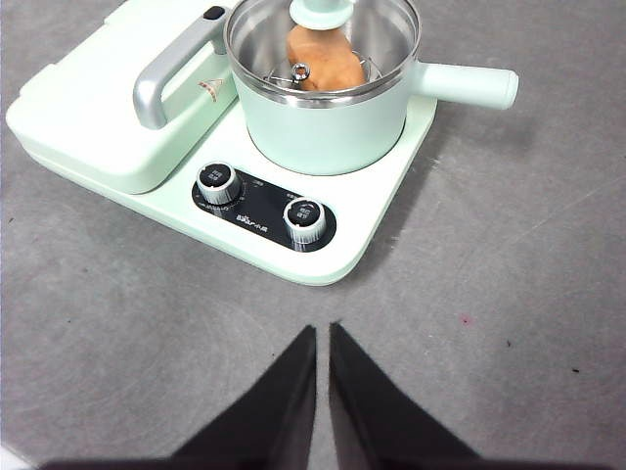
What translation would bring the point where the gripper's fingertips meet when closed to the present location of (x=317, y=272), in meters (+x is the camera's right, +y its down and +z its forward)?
(-0.004, 0.001, 0.221)

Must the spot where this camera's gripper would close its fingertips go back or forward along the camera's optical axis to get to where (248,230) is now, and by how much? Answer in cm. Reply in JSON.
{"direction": "forward", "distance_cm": 24.2}

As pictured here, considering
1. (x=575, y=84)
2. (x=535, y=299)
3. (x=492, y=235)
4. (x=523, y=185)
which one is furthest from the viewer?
(x=575, y=84)

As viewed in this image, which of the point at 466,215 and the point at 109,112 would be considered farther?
the point at 466,215

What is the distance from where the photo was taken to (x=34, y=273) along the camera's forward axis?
41.8 centimetres

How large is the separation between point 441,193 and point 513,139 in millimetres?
110

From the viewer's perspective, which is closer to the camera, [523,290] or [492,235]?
[523,290]

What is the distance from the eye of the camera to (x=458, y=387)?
0.35 m

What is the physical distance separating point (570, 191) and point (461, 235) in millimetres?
124

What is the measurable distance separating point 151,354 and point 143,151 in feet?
0.56

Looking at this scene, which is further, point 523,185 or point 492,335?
point 523,185

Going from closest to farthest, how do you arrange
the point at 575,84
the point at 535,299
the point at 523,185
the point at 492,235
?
1. the point at 535,299
2. the point at 492,235
3. the point at 523,185
4. the point at 575,84

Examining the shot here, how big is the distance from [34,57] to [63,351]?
16.87 inches

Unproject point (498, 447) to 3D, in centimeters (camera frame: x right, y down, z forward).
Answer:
(13.0, 15.7, 32.5)

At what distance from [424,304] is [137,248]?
0.28 meters

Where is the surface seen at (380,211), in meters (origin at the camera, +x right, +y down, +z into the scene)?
(0.051, -0.018, 0.372)

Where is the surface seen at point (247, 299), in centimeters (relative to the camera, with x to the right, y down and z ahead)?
(-6.5, 5.9, 39.5)

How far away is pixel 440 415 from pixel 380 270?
0.424ft

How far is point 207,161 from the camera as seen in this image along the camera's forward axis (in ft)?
1.33

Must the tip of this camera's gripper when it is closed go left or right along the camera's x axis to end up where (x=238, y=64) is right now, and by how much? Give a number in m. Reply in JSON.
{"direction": "left", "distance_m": 0.064}

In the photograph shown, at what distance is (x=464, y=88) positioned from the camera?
0.36 meters

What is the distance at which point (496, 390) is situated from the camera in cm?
34.6

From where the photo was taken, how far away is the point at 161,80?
0.36m

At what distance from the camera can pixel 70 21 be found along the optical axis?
629mm

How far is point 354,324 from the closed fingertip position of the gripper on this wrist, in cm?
26.2

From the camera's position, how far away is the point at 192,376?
362 millimetres

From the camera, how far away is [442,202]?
1.445 feet
